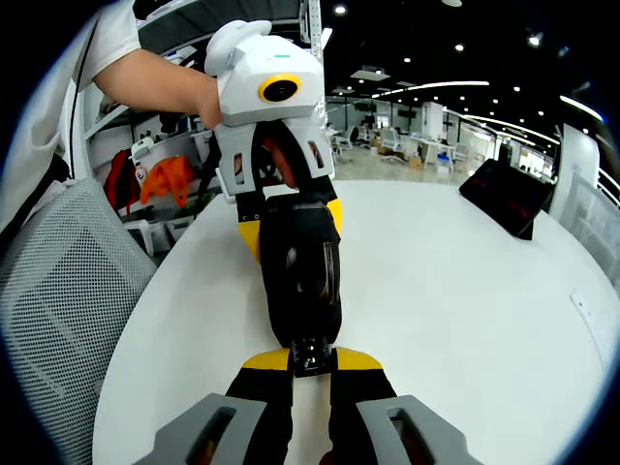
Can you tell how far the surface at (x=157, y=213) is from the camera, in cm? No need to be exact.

121 cm

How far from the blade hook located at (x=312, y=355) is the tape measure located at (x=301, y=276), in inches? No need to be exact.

2 in

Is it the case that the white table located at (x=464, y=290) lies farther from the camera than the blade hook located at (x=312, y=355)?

yep

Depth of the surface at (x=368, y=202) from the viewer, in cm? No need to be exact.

34 cm

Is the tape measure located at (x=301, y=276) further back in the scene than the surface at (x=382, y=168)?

nope

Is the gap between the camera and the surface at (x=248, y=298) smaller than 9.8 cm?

nope

